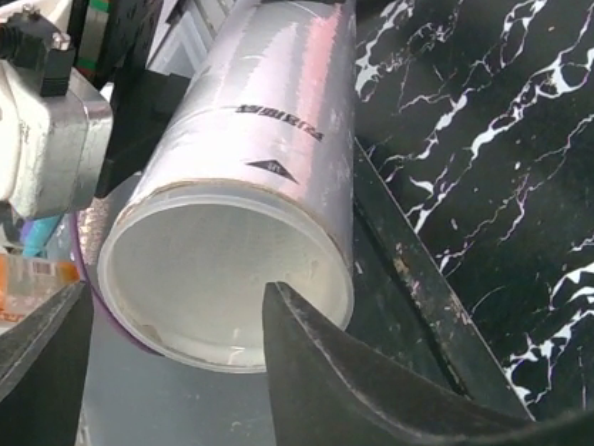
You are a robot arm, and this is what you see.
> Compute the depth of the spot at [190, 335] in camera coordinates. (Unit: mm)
Its depth is about 179 mm.
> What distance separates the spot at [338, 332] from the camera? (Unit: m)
Roughly 0.111 m.
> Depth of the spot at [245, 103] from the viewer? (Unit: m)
It's roughly 0.182 m from the lens.
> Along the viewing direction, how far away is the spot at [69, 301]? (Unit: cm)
About 11.9 cm from the camera.
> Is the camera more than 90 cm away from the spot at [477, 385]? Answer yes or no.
No
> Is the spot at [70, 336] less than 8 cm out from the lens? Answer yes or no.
No
